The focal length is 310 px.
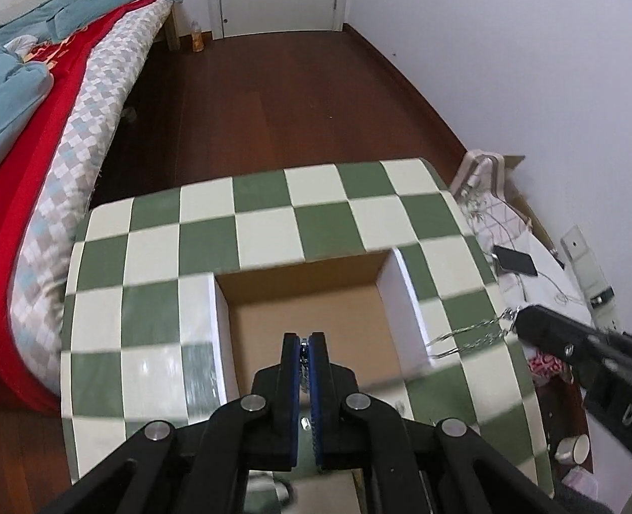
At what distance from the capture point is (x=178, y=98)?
1.231 metres

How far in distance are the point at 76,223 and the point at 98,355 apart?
0.812 ft

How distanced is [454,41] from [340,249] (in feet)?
3.684

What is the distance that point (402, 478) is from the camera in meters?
0.046

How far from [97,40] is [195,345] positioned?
3.710 feet

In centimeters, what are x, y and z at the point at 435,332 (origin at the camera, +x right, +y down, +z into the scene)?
(13.5, 8.4, 32.3)

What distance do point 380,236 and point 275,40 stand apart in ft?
6.296

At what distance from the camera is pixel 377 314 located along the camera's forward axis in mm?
327

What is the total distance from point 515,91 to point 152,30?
1336mm

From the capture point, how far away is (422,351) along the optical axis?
0.250m

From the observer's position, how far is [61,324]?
298mm

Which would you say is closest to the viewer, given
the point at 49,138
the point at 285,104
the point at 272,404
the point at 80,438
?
the point at 272,404

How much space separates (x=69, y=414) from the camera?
0.749 feet

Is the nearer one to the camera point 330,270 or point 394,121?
point 330,270

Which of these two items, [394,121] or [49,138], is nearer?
[49,138]

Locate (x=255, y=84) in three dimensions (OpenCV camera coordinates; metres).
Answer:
(-0.287, -0.842, 1.316)

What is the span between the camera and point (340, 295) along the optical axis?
1.098 feet

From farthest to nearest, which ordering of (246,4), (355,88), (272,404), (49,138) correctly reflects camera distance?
(246,4)
(355,88)
(49,138)
(272,404)

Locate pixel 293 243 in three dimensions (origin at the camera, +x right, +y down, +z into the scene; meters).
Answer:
(-0.026, -0.016, 0.365)

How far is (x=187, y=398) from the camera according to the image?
265 millimetres

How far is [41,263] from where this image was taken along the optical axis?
308 mm

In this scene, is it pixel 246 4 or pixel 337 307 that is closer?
pixel 337 307

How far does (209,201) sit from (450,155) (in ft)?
3.658
